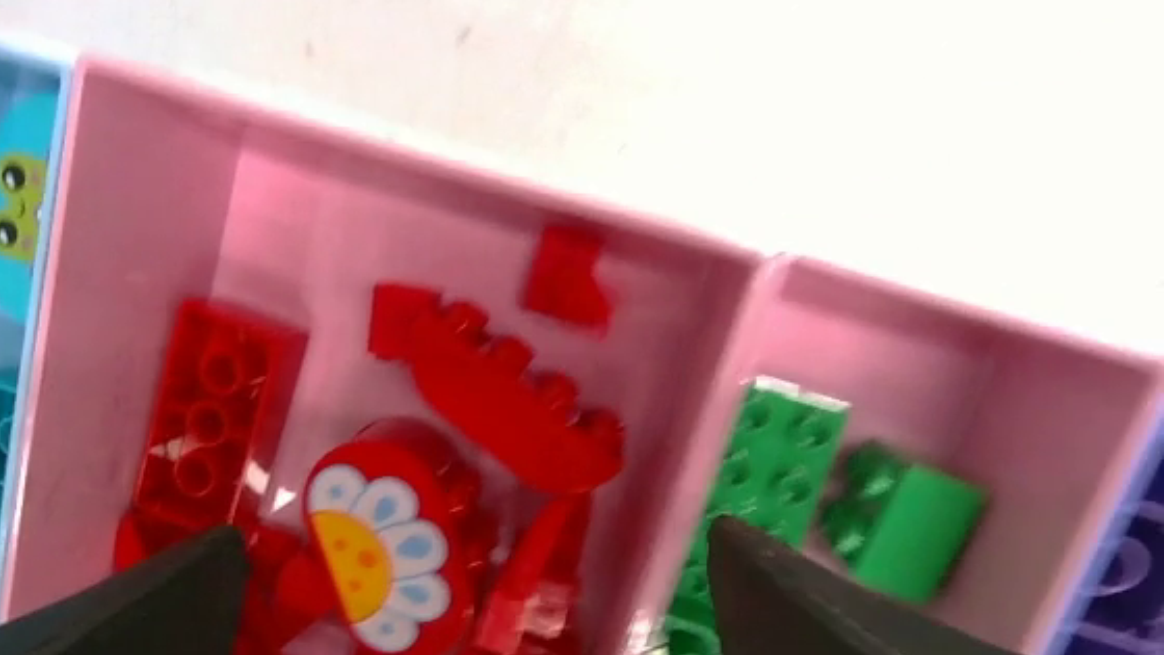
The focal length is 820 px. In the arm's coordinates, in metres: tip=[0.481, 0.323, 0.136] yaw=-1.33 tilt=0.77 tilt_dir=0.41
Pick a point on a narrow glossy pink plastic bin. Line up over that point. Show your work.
Narrow glossy pink plastic bin: at (196, 192)
Going straight down, the gripper lands at: (522, 481)
Error right in the image ≈ -0.088 m
Error up in the image ≈ 0.076 m
Image right, in the arm's axes = (cos(yaw), sin(yaw)) = (cos(-1.33), sin(-1.33)) = (0.238, -0.971)
Image up, in the arm's axes = (-sin(yaw), cos(yaw)) = (0.971, 0.238)
Move = error right × image right + error up × image up = -0.088 × (0.238, -0.971) + 0.076 × (0.971, 0.238) = (0.053, 0.104) m
New position = tip + move = (0.481, 0.323) + (0.053, 0.104) = (0.534, 0.427) m
Length of the move = √(0.053² + 0.104²) = 0.117 m
Already lined up (within 0.02 m)? 0.117 ≥ 0.02, so no
